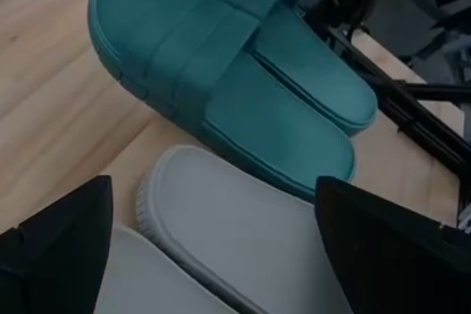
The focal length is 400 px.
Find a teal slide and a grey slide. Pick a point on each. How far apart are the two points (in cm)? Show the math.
Teal slide: pixel (177, 41), depth ≈ 29.2 cm
Grey slide: pixel (234, 230), depth ≈ 27.0 cm
Gap across the image ≈ 13.7 cm
Depth gap = 29.2 − 27.0 = 2.2 cm
Distance = √(gap across the image² + depth gap²) = √(13.7² + 2.2²) = 13.9 cm
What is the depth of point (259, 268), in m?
0.264
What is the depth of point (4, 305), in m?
0.053
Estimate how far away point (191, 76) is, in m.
0.284
